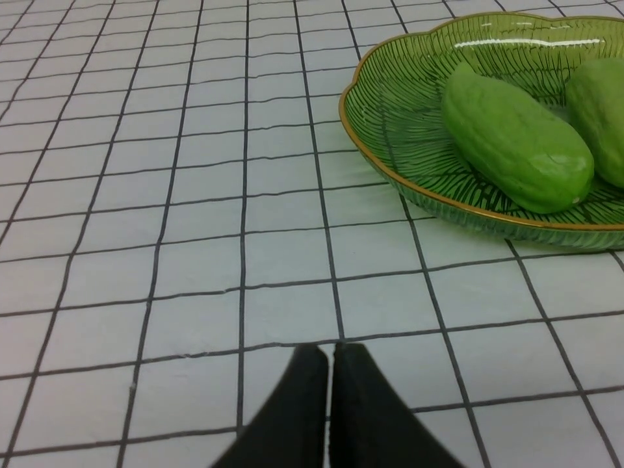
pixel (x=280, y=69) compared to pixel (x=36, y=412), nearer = Pixel (x=36, y=412)
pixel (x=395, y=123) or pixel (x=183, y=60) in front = Pixel (x=395, y=123)
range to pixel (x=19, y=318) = 29.9 cm
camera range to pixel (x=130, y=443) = 24.2 cm
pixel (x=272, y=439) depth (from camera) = 8.0 cm
